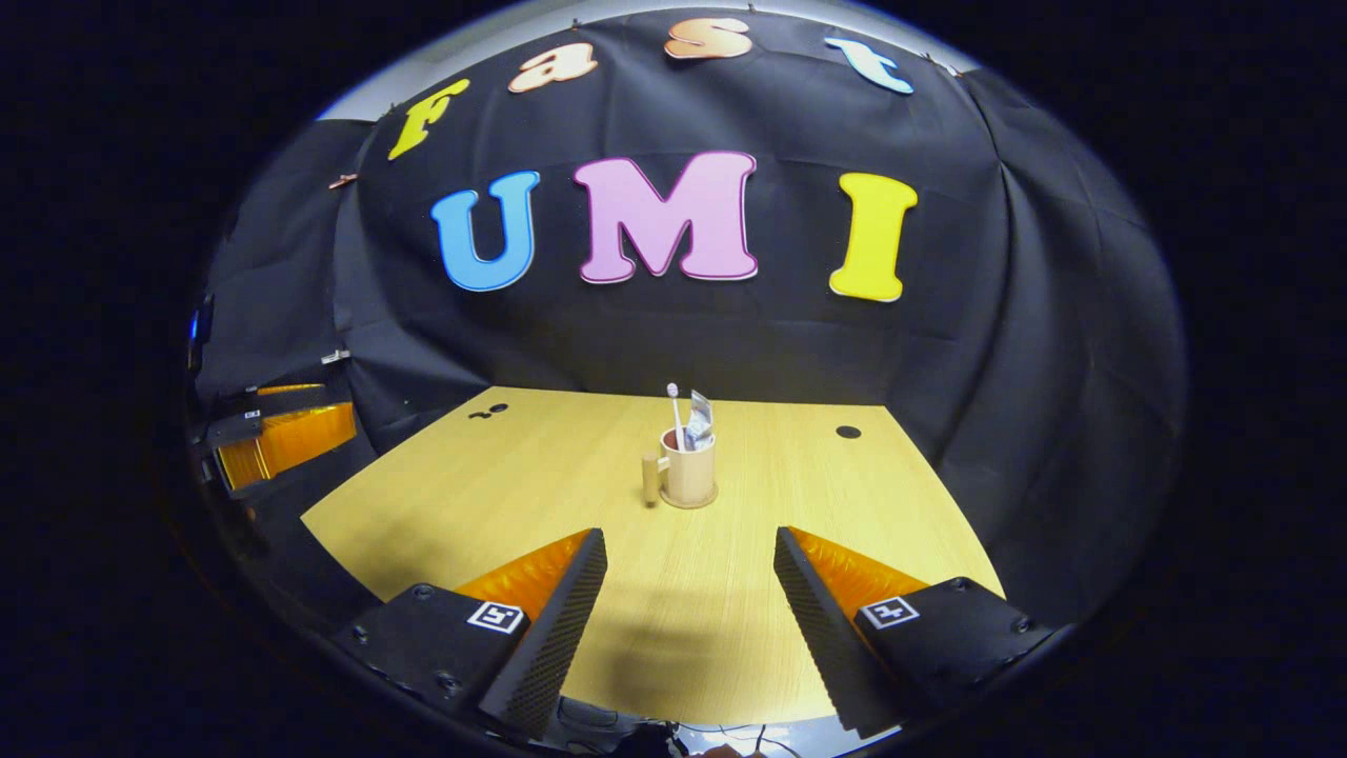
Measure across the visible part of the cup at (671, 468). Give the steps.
Real size ≈ 9.9 cm
Opposite edges: (643, 468), (714, 468)
Size in pixels = 714 − 643 = 71 px
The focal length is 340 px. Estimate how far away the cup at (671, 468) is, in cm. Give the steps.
Depth = focal length × real size ÷ size in pixels = 340 × 9.9 ÷ 71 = 47.4 cm
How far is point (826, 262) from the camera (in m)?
0.588
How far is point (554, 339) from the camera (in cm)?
78.5
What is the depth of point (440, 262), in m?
0.674
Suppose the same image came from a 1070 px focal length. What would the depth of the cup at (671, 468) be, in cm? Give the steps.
Depth = focal length × real size ÷ size in pixels = 1070 × 9.9 ÷ 71 = 149.2 cm
